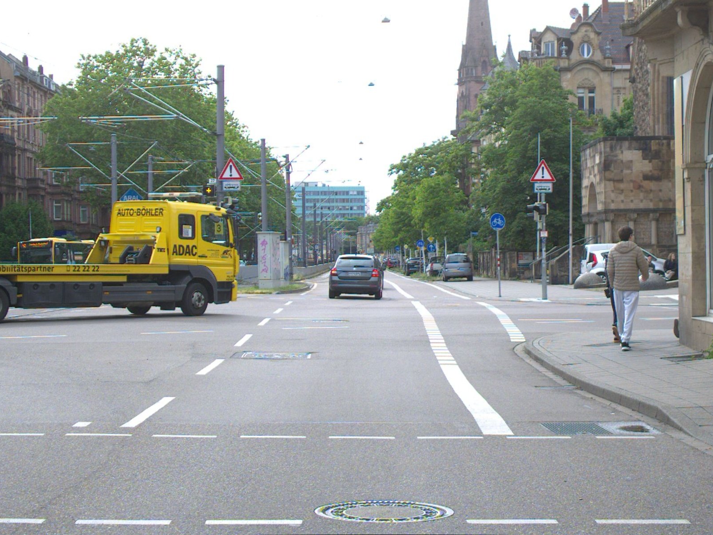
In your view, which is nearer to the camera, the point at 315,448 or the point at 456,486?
the point at 456,486

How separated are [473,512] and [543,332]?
65.5 ft

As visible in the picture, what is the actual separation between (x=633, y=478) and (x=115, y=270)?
2391 cm

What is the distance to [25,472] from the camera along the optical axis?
396 inches

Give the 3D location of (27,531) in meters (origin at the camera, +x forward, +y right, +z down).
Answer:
(8.01, -1.72, 1.37)

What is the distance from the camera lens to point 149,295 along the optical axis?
1324 inches

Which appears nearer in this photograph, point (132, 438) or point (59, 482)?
point (59, 482)

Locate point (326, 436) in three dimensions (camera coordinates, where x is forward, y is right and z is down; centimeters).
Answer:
(1238, -24, 136)

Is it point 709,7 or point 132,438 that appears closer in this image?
point 132,438

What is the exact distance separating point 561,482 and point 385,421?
3.84m

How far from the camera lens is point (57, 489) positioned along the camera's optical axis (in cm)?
937

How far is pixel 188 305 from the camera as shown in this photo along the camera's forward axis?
34453mm

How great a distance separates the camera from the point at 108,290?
3277cm

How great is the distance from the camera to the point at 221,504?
8893 millimetres

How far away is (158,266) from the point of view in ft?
111

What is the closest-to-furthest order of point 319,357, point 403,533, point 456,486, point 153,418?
point 403,533 → point 456,486 → point 153,418 → point 319,357

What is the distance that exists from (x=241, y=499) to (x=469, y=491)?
141 centimetres

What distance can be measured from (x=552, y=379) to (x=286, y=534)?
11.9 m

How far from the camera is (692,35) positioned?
70.7 feet

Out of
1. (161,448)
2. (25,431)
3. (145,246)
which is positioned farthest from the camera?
(145,246)

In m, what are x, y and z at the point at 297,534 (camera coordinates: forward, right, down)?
(7.97, -0.31, 1.38)

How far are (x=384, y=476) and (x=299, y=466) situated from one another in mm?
751

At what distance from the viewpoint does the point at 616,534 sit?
7.96 m
